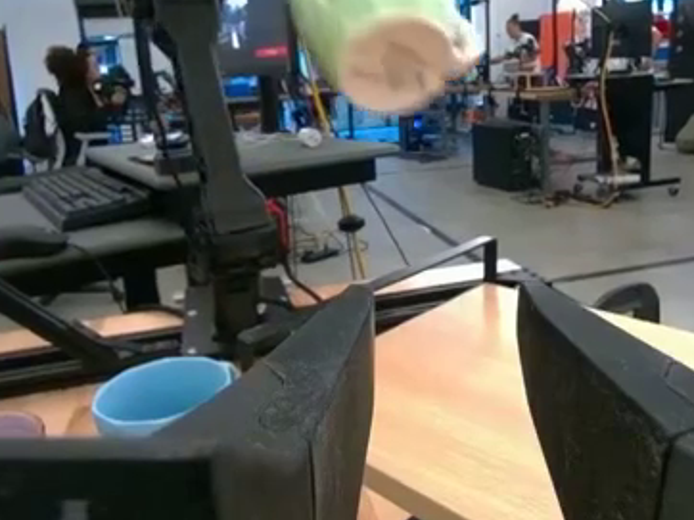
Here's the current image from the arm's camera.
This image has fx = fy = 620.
(1) Measuring distance in pixels from the image's bottom edge, which of the blue mug at column 154, row 394 or the green mug at column 384, row 29 is closer?
Solution: The blue mug
(2) If a divider were set up midway between the blue mug at column 154, row 394 and the green mug at column 384, row 29, which compartment would the green mug at column 384, row 29 end up in, from the camera's view: left or right?
Solution: Right
(3) If the true camera distance of the green mug at column 384, row 29 were mistakenly recorded as the distance of the blue mug at column 154, row 394, would the recorded value for the blue mug at column 154, row 394 be too low or too high?
Solution: Too low
(4) Which direction should the green mug at column 384, row 29 be pushed, away from the camera or toward the camera, so it ends up the same distance from the lens as the blue mug at column 154, row 394?
Solution: Away from the camera
(5) For a person standing opposite the camera and facing it, which side of the green mug at column 384, row 29 is the blue mug at column 154, row 394 on from their point of view, right or left?
Solution: Right
